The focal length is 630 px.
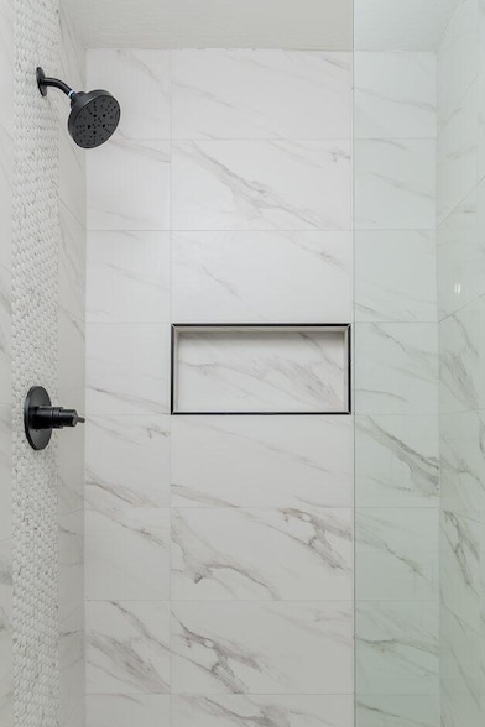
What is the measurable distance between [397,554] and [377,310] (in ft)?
1.23

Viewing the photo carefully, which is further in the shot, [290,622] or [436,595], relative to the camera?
[290,622]

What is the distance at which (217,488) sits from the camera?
6.37 ft

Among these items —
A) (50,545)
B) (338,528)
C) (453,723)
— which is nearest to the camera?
(453,723)

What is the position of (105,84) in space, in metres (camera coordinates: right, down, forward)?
(-0.42, -0.86, 2.12)

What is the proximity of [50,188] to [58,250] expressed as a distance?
0.51ft

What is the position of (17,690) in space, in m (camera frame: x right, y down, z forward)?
(-0.50, 0.73, 1.37)

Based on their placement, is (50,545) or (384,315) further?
(50,545)

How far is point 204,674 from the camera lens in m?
1.87

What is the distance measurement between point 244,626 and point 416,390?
48.8 inches

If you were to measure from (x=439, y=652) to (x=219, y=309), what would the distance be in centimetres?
131

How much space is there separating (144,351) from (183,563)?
0.67 metres

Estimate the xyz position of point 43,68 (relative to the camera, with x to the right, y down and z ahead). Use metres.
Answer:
(-0.49, -0.73, 1.71)

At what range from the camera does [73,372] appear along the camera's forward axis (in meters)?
1.89

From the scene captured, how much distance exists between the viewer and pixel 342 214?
6.65ft

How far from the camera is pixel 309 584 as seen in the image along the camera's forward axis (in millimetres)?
1888

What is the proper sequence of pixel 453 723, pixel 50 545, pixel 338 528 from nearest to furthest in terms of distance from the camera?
pixel 453 723 < pixel 50 545 < pixel 338 528

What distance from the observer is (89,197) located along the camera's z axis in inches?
81.9

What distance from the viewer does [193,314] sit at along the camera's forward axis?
6.59ft

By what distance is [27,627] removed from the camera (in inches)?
57.0

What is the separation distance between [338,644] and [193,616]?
0.46m

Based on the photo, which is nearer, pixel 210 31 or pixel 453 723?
pixel 453 723

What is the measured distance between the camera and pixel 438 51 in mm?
1011
